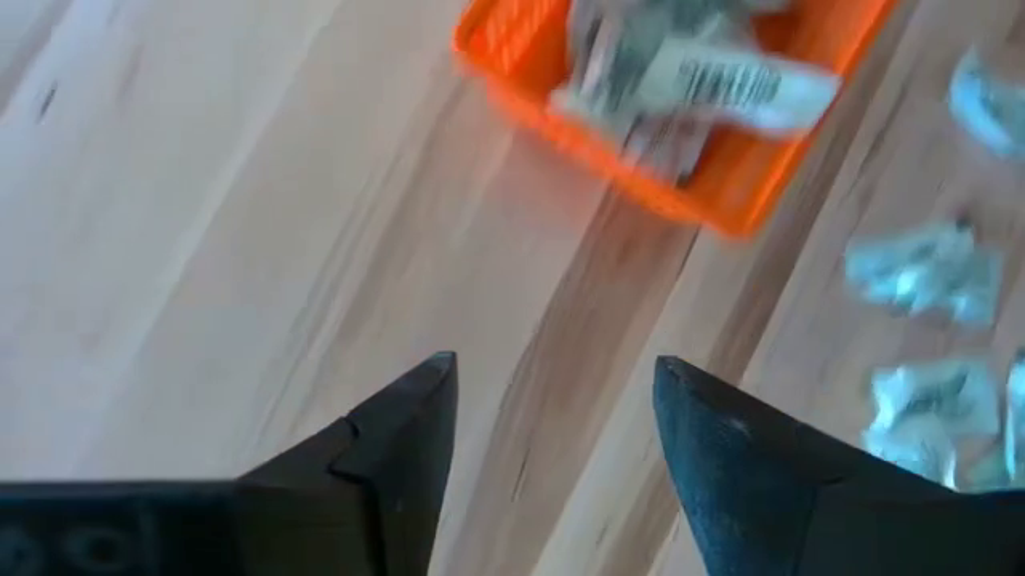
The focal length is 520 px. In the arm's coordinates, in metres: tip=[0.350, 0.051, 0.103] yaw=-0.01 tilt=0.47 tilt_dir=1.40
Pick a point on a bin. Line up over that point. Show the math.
Bin: at (529, 96)
Going straight down, the gripper lands at: (520, 369)
Offset right in the image ≈ -0.002 m
Offset up in the image ≈ 0.088 m
Image right, in the arm's axes = (cos(yaw), sin(yaw)) = (cos(-0.01), sin(-0.01)) = (1.000, -0.010)
Image up, in the arm's axes = (-sin(yaw), cos(yaw)) = (0.010, 1.000)
Move = offset right × image right + offset up × image up = -0.002 × (1.000, -0.010) + 0.088 × (0.010, 1.000) = (-0.001, 0.088) m
Target = tip + move = (0.350, 0.051) + (-0.001, 0.088) = (0.349, 0.139) m
Length of the move = √((-0.001)² + 0.088²) = 0.088 m
Already lined up (within 0.02 m)? 0.088 ≥ 0.02, so no
